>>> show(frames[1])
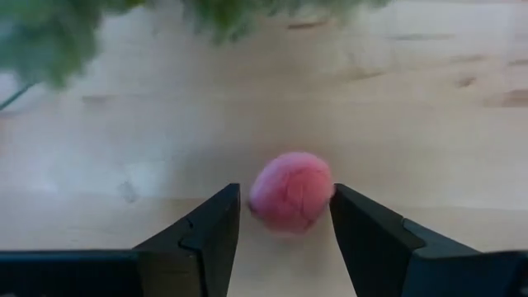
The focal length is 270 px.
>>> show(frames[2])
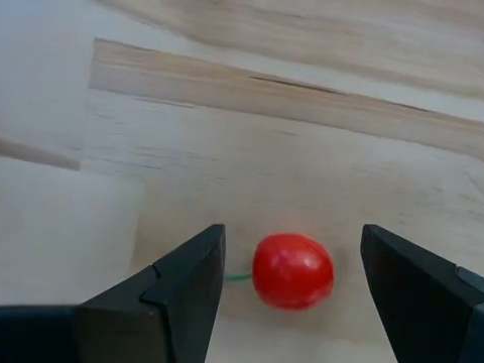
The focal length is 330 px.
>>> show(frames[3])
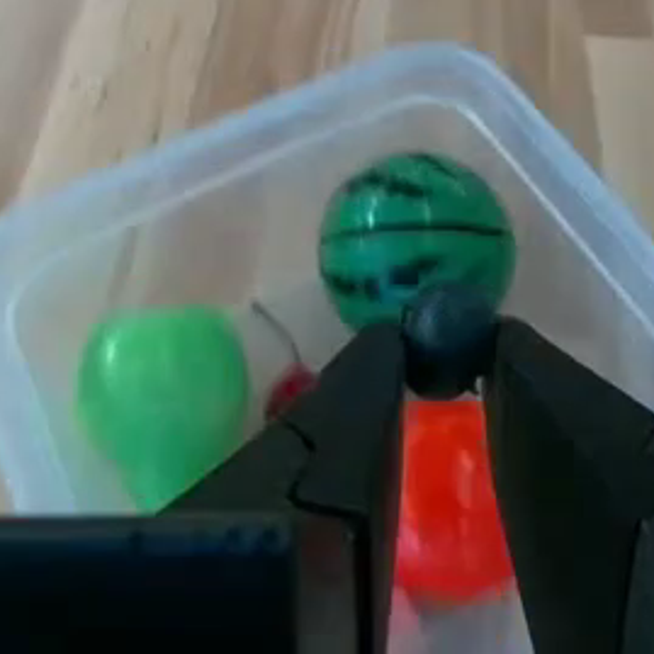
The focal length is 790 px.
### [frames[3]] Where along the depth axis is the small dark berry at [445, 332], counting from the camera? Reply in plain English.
Close to 10.1 cm.

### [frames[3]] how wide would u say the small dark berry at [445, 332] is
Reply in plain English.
About 1.1 cm, judging by the image.

